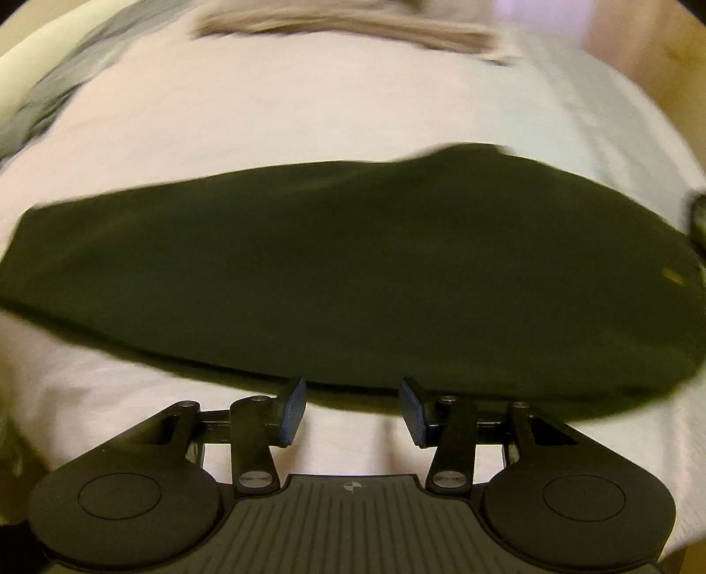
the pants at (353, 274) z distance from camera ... 22.4 cm
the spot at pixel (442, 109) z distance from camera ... 37.9 cm
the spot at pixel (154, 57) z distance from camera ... 50.3 cm
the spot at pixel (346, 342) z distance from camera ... 20.5 cm
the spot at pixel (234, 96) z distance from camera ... 38.1 cm
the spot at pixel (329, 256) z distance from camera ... 23.1 cm
